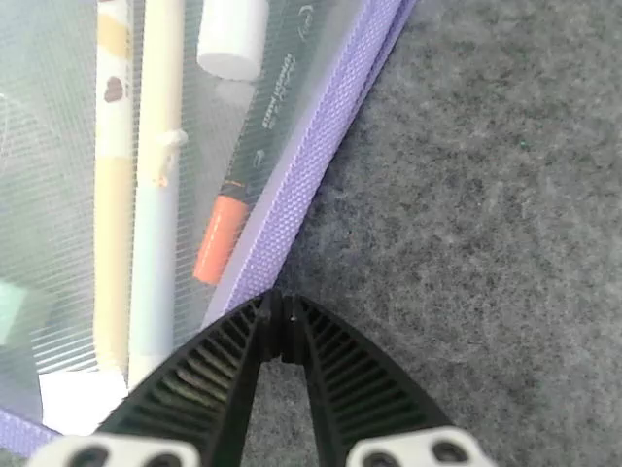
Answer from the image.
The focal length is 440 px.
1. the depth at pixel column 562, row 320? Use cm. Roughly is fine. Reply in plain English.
I'd estimate 14 cm.
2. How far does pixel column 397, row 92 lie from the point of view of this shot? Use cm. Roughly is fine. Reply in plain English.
15 cm.
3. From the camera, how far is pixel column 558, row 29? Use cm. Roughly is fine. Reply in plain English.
About 15 cm.
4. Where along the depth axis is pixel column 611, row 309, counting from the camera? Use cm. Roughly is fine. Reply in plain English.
Estimated at 14 cm.
